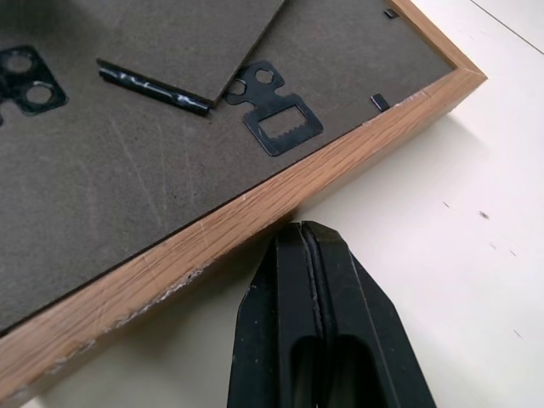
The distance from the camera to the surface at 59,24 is 9cm.
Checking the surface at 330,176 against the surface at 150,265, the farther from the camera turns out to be the surface at 330,176.
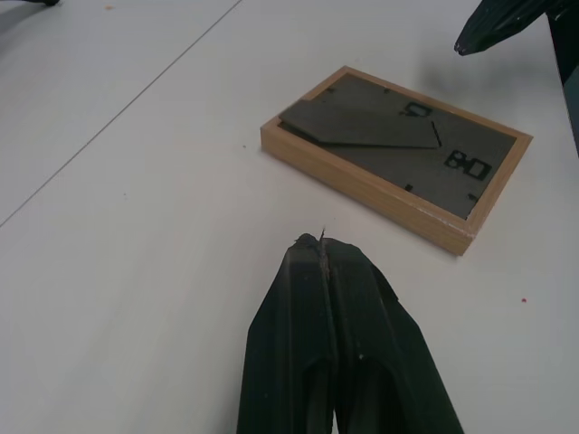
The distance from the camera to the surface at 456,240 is 21cm.
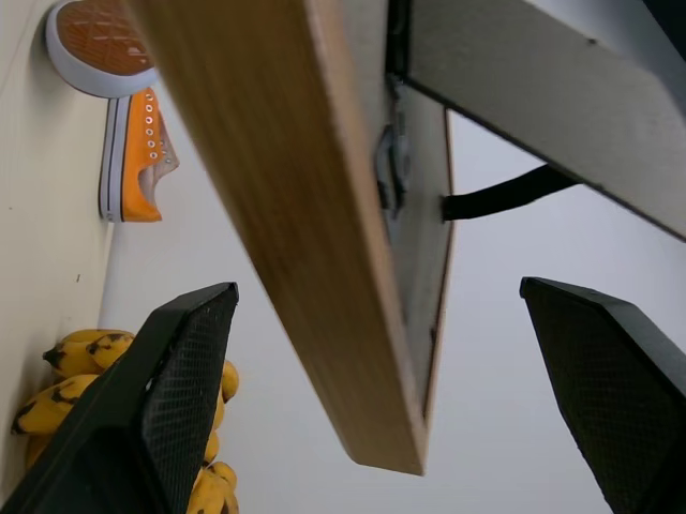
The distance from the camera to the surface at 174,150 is 59cm.
